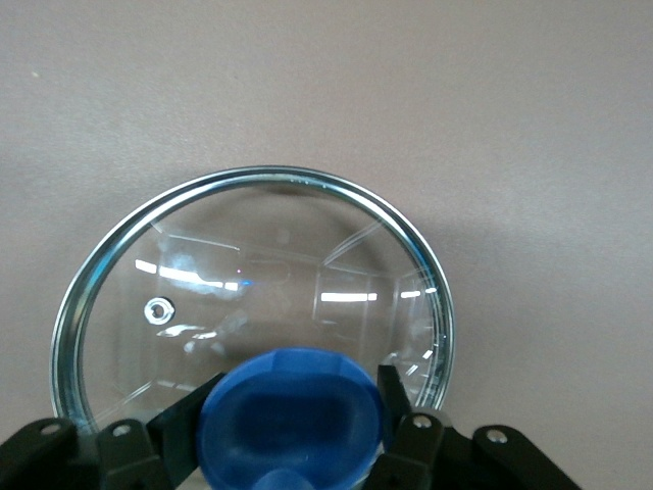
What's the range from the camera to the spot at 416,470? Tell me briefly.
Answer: Close to 8.7 centimetres.
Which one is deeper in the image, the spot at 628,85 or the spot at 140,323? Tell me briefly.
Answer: Farther: the spot at 628,85
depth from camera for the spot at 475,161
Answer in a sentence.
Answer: Its depth is about 21.2 centimetres.
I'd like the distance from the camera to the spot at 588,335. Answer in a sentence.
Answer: I'd estimate 23.7 centimetres.
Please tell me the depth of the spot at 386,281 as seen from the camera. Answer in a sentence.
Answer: I'd estimate 20.4 centimetres.
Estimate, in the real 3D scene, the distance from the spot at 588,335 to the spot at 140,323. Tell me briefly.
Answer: Looks like 25.2 centimetres.
